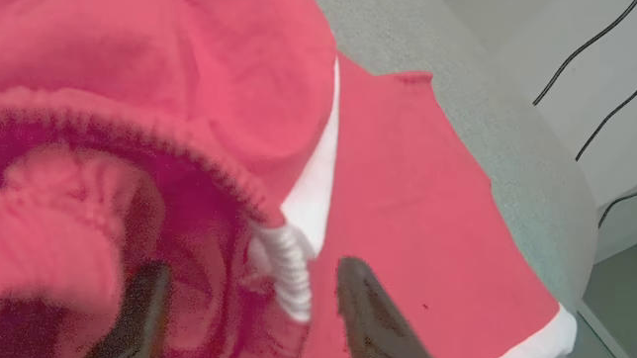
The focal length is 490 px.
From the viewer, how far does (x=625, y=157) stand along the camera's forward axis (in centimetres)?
92.1

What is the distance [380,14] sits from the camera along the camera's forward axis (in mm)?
384

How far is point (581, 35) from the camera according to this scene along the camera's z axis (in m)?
0.936

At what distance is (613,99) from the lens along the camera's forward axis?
91.8 centimetres

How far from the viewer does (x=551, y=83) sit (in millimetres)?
971

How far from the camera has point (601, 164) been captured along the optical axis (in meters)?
0.947
